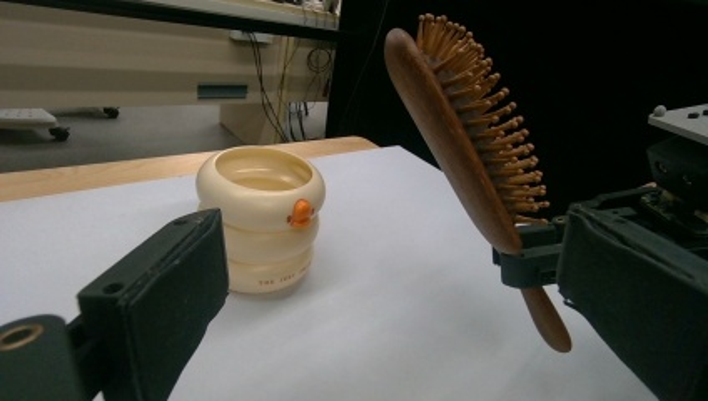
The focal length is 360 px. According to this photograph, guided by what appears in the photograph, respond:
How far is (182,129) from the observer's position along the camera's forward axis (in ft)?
6.42

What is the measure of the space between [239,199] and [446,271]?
240 mm

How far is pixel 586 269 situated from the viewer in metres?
0.08

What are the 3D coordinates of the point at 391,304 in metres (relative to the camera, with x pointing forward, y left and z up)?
(0.332, -0.034, -0.096)

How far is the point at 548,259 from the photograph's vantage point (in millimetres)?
208

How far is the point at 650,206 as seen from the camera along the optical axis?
0.727 feet

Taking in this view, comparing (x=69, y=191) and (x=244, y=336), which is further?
(x=69, y=191)

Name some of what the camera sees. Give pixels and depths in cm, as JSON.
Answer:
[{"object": "hairbrush", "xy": [455, 126], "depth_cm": 15.9}, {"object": "cream ribbed cup", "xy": [259, 219], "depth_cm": 26.3}]

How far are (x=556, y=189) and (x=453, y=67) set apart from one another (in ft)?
4.02

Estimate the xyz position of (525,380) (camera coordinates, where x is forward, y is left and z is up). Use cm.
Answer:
(29.2, -13.8, -14.6)

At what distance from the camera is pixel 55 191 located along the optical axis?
389 mm

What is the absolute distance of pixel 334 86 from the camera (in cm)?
155.8

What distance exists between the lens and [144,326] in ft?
0.20

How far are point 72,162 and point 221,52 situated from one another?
76.1cm

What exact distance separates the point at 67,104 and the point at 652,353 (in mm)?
1557

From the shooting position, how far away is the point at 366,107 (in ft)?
5.05

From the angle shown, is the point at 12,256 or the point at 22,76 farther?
the point at 22,76

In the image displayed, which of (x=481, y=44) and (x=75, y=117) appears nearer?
(x=481, y=44)
